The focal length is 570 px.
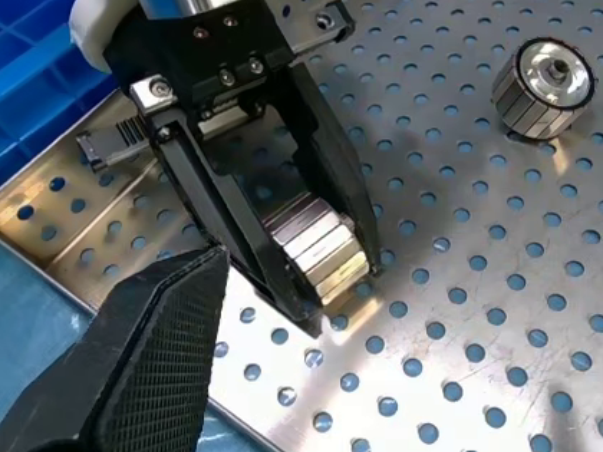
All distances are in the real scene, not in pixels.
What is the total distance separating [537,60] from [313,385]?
150mm

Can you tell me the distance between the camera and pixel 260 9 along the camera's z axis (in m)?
0.177

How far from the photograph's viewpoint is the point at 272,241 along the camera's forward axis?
0.589 feet

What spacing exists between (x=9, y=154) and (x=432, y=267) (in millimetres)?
169

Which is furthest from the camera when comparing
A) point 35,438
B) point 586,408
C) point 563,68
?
point 563,68

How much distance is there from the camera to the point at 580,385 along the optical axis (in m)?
0.169

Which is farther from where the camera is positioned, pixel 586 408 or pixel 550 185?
pixel 550 185

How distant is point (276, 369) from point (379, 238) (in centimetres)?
6.0

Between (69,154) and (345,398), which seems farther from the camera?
(69,154)

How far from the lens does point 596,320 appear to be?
0.180m

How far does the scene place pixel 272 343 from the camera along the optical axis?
0.194 meters

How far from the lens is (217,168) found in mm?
244

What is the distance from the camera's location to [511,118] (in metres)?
0.220

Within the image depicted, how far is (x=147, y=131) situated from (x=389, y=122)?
0.362 ft

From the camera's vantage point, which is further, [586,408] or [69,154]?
[69,154]

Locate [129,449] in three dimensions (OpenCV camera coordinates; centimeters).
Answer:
(-1.9, 2.5, 6.5)

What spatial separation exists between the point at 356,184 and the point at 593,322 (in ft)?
0.300

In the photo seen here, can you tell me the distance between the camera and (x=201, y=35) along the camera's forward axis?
17.1cm

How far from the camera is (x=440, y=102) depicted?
24.6 cm

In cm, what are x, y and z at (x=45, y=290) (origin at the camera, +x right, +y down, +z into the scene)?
(-9.5, 2.4, 22.1)

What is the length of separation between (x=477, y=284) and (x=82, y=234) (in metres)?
0.152

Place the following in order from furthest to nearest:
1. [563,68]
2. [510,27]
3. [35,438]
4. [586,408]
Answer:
[510,27] > [563,68] > [586,408] > [35,438]

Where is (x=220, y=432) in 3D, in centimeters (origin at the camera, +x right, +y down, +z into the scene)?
(-2.4, 6.3, 17.7)
